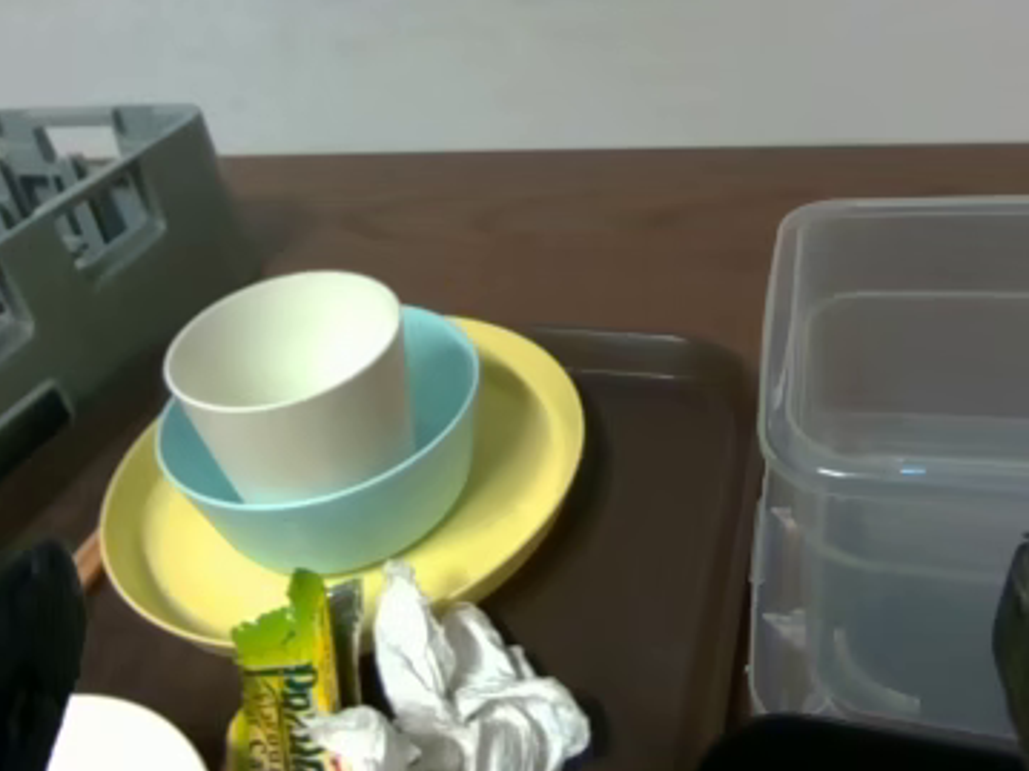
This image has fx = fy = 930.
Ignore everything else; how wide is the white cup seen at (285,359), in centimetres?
6.7 centimetres
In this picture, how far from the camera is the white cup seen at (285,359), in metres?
0.321 metres
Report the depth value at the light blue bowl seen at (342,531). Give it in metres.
0.305 metres
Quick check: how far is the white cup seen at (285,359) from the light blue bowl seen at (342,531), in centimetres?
6.2 centimetres
